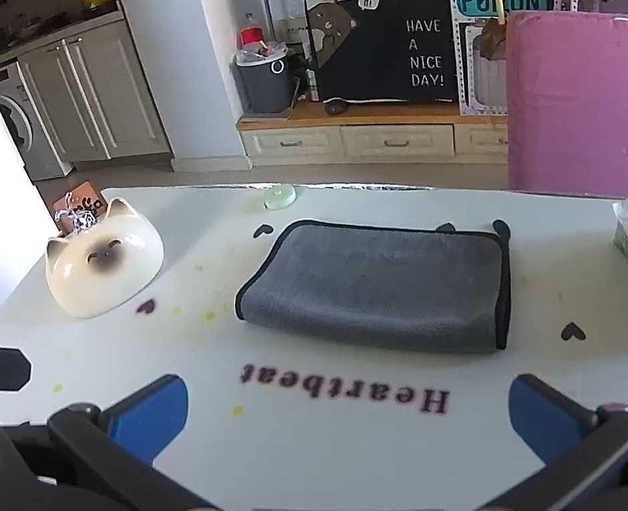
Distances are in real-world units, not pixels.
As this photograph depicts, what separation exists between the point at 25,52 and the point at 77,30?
480mm

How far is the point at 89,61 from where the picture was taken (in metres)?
2.273

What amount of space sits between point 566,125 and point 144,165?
2198mm

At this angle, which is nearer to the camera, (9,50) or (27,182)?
(27,182)

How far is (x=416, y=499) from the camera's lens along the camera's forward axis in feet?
1.249

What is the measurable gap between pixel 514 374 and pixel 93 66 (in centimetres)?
254.7

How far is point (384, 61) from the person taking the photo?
6.362 feet

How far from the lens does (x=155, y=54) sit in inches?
83.79

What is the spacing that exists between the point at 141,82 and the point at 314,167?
3.258ft

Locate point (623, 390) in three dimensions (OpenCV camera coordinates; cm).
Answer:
(29.9, 13.3, 40.2)

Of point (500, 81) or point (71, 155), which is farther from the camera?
point (71, 155)

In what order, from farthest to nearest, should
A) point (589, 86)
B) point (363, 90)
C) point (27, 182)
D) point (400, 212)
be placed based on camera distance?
1. point (363, 90)
2. point (589, 86)
3. point (27, 182)
4. point (400, 212)

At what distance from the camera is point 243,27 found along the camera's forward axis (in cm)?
220.2

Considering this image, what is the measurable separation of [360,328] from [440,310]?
8.8 cm

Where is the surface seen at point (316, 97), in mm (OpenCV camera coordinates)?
(6, -735, 2243)

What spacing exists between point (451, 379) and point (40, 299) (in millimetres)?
625

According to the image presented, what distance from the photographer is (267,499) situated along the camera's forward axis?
1.344 feet

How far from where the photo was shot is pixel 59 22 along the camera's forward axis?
235.7cm

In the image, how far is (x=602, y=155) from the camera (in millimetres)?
1518

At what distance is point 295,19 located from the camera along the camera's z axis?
91.74 inches

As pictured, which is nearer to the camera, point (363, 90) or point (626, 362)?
point (626, 362)

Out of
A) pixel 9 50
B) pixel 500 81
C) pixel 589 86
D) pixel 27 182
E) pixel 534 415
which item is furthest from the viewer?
pixel 9 50

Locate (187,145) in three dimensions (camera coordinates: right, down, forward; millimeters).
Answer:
(-653, -562, 2457)
